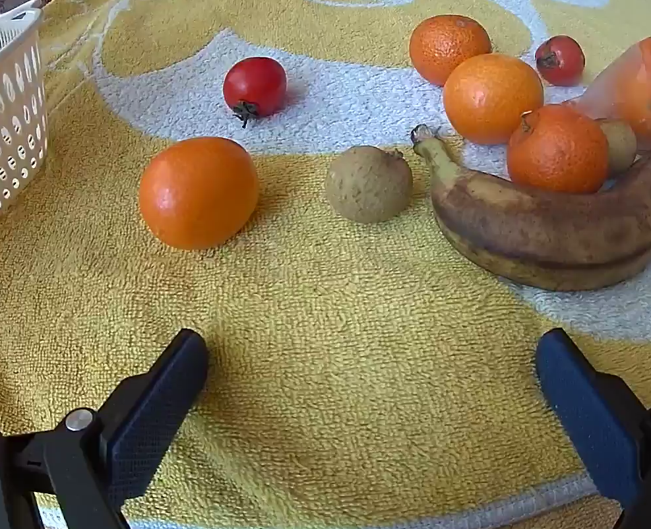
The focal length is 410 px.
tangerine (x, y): (558, 149)
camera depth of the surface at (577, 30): 204 mm.
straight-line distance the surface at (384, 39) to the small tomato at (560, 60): 100 mm.
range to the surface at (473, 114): 138 mm.
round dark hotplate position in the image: No round dark hotplate visible.
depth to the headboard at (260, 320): Headboard not visible.
